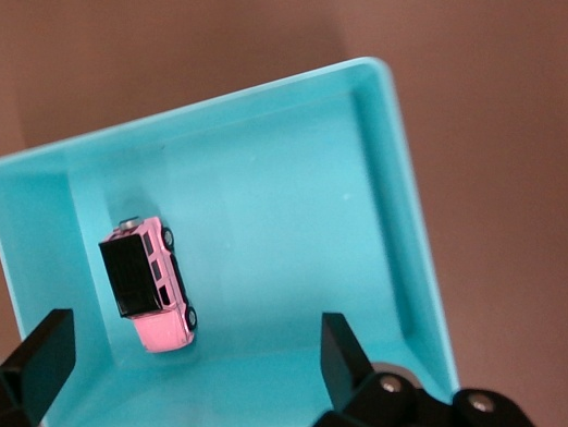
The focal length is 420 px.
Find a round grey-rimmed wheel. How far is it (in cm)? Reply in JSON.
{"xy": [190, 315], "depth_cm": 38.0}
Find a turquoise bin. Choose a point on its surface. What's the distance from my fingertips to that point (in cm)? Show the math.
Where the fingertips would meet: pixel (201, 320), depth ≈ 16.4 cm
Turquoise bin: pixel (281, 182), depth ≈ 37.3 cm
Forward = object depth − fingertip depth = 37.3 − 16.4 = 20.9 cm
Right of the fingertips ≈ 5.7 cm
Down from the fingertips ≈ -4.6 cm
Straight-line distance = √(forward² + right² + down²) = √(20.9² + 5.7² + (-4.6)²) = 22.1 cm
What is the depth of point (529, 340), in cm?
33.8
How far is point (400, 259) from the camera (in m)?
0.344
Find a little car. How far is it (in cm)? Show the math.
Location: (140, 260)
Edge pixels: (129, 219), (168, 350)
Size in pixels = √((168 − 129)² + (350 − 219)²) = 137 px
Real size ≈ 12.0 cm
Depth = focal length × real size / size in pixels = 420 × 12.0 / 137 = 36.8 cm
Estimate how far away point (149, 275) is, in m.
0.337
